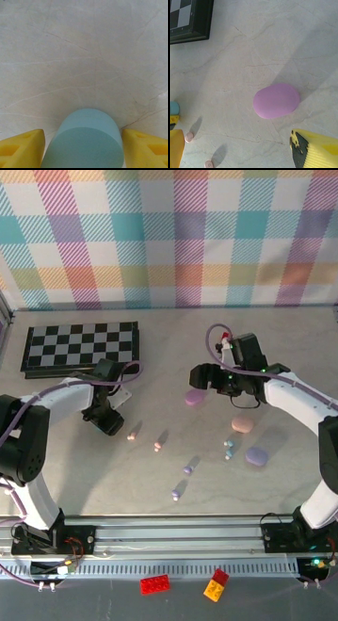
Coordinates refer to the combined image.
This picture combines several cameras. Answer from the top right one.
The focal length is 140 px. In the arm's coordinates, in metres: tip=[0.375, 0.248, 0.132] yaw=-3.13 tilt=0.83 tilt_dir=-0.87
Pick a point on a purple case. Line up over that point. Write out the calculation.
Purple case: pixel (277, 100)
Spot straight below the gripper: (285, 119)
Offset right in the image: about -0.002 m
Offset up in the image: about 0.027 m
Image right, in the arm's axes = (cos(yaw), sin(yaw)) = (cos(-3.13), sin(-3.13)) = (-1.000, -0.012)
Image up, in the arm's axes = (-sin(yaw), cos(yaw)) = (0.012, -1.000)
Move = offset right * image right + offset up * image up = -0.002 * (-1.000, -0.012) + 0.027 * (0.012, -1.000) = (0.002, -0.027) m
Target = tip + move = (0.375, 0.248) + (0.002, -0.027) = (0.377, 0.221) m
Length of the move = sqrt(0.002^2 + (-0.027)^2) = 0.027 m
Already lined up (within 0.02 m)? 0.027 >= 0.02, so no
